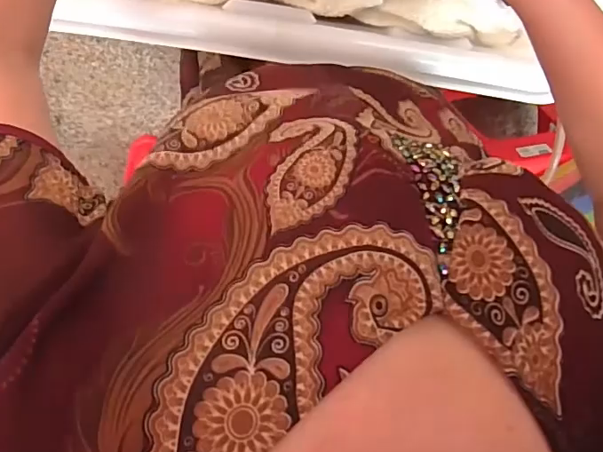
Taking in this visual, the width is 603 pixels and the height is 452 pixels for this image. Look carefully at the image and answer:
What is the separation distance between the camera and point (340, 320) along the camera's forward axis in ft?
0.66

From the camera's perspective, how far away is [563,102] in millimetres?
301

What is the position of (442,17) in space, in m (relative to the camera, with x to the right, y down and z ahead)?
(0.150, -0.207, 0.515)

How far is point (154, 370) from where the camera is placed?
0.567 feet

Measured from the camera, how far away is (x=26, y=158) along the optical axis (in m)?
0.21

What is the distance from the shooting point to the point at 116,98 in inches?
50.53

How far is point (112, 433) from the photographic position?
153 mm

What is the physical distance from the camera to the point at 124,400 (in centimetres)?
16.2

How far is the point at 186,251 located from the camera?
225 mm

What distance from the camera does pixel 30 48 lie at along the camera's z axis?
278mm

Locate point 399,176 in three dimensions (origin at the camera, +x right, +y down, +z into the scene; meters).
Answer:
(0.047, -0.023, 0.257)
